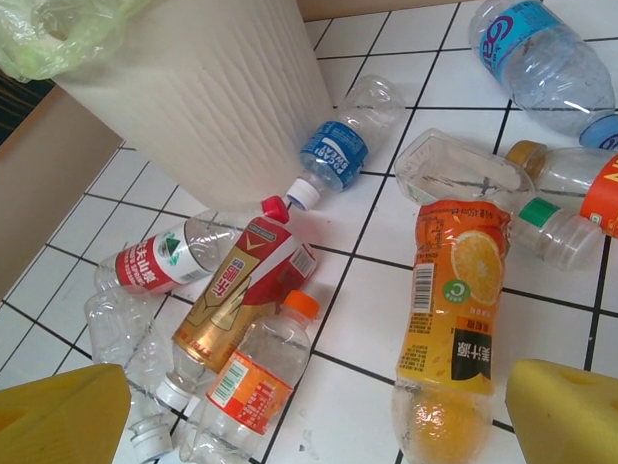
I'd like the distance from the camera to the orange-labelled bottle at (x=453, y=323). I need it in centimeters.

About 25 cm.

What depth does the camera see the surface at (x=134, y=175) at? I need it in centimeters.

About 62 cm.

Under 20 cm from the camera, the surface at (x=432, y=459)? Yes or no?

No.

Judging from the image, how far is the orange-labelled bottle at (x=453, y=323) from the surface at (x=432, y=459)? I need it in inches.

About 3 in.

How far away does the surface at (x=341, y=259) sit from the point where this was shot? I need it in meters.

About 0.39 m.

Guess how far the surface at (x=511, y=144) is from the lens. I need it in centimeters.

About 38 cm.

